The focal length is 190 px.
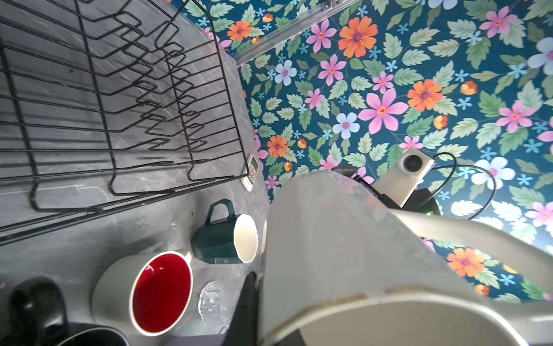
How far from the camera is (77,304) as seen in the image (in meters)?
0.222

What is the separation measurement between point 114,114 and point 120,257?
0.198m

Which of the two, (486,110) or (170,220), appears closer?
(170,220)

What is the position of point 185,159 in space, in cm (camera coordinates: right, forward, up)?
(-17.2, 41.8, 3.1)

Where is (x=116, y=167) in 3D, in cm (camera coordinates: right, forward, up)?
(-21.7, 28.1, 1.0)

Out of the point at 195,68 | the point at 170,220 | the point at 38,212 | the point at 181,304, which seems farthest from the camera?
the point at 195,68

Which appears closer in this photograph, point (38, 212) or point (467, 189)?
point (38, 212)

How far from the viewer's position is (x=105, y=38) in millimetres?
314

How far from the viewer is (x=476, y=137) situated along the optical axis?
564mm

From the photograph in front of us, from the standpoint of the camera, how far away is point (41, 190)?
0.703 feet

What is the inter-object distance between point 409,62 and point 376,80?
0.326 ft

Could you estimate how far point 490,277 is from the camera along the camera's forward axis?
0.585 metres

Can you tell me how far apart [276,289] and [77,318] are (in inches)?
11.41

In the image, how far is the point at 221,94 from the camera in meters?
0.608

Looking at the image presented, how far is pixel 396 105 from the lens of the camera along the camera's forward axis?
63.2 centimetres

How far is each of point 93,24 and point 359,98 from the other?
700 millimetres

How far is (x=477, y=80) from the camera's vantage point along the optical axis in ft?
1.812
